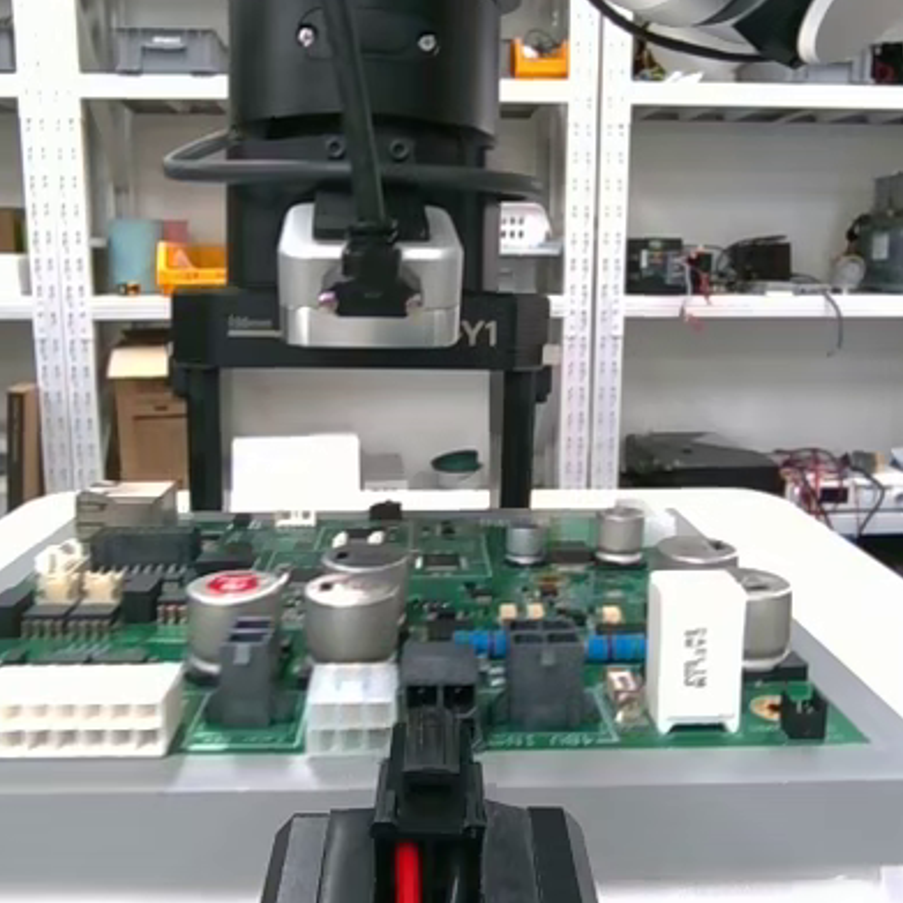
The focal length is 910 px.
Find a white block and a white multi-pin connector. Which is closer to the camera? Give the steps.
White block: pixel (696, 633), depth ≈ 16.9 cm
White multi-pin connector: pixel (338, 705), depth ≈ 14.9 cm
Depths: 14.9 < 16.9
Closer: white multi-pin connector
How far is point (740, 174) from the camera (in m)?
2.888
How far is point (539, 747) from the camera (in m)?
0.156
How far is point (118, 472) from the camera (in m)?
2.524
